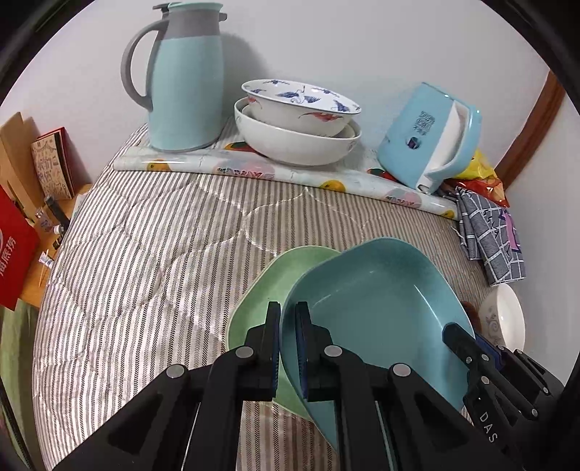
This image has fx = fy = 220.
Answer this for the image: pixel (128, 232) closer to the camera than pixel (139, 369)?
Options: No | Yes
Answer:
No
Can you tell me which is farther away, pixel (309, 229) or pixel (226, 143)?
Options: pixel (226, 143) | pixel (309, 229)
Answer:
pixel (226, 143)
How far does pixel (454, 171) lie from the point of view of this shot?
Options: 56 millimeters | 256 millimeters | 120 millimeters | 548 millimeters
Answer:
256 millimeters
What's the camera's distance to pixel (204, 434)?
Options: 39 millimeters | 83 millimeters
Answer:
39 millimeters
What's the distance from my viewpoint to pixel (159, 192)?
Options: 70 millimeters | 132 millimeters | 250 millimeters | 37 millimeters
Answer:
250 millimeters
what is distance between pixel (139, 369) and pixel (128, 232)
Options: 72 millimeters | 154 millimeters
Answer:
154 millimeters
